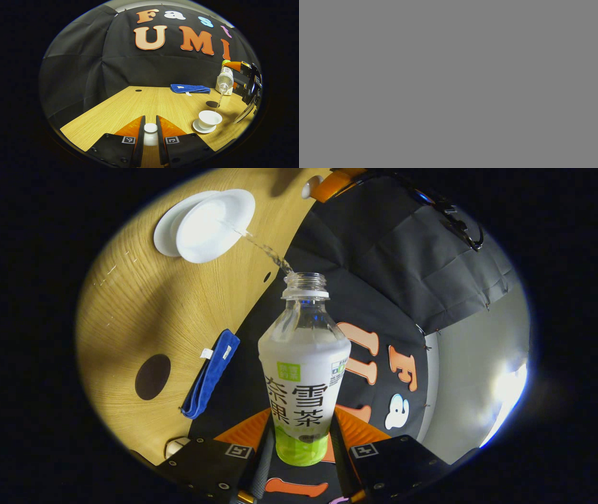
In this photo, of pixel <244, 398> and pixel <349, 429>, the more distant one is pixel <244, 398>.
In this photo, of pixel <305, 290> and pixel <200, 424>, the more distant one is pixel <200, 424>.
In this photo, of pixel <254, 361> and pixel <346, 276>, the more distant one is pixel <346, 276>.
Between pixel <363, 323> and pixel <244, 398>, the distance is 68.1 cm.
